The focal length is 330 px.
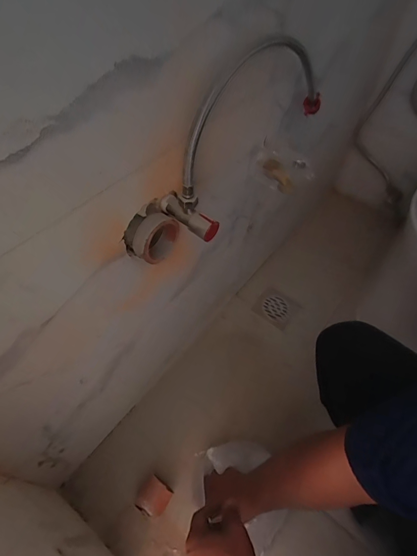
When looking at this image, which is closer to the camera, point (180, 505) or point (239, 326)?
point (180, 505)

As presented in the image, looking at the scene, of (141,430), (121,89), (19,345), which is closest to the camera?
(121,89)

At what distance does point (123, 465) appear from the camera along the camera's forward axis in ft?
2.243

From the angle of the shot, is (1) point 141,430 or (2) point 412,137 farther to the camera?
(2) point 412,137

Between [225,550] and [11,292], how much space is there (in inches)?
14.01

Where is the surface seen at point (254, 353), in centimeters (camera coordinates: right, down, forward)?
(11.8, 19.5, 86.3)

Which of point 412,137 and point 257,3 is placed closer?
point 257,3

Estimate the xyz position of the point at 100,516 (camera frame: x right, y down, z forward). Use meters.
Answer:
(-0.204, 0.449, 0.628)

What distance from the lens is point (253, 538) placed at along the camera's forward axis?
0.605 m

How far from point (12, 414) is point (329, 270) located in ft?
2.965

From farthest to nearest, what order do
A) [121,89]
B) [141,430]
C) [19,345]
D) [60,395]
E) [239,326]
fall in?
[239,326], [141,430], [60,395], [19,345], [121,89]

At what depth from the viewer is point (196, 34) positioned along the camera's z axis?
334mm

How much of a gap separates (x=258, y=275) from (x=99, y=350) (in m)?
0.594

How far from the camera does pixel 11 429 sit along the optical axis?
1.410ft

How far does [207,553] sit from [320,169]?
1.245 metres

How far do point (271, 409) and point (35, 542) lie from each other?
1.810ft

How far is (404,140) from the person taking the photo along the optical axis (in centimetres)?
97.2

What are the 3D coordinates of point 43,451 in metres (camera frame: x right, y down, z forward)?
(-0.257, 0.270, 0.519)

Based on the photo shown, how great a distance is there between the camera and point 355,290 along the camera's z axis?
103.2cm

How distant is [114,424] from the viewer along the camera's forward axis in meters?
0.730

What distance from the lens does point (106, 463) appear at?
68.6cm

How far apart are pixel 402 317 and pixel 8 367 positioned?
0.666 m

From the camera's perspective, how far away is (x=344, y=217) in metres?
1.105
